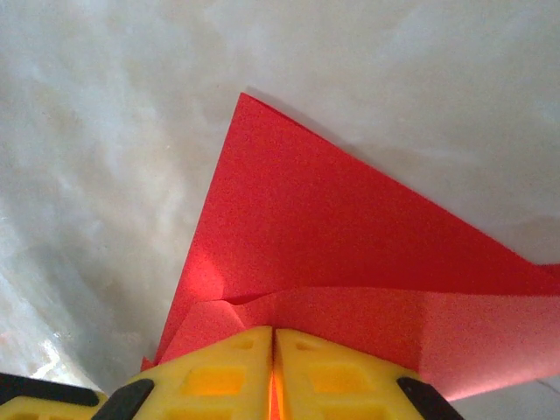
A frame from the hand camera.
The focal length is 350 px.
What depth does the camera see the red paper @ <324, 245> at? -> Roughly 0.074 m
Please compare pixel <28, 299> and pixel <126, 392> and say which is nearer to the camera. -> Pixel <126, 392>
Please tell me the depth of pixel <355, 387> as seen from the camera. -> Roughly 0.070 m
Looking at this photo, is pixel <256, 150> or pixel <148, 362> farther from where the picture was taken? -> Pixel <148, 362>
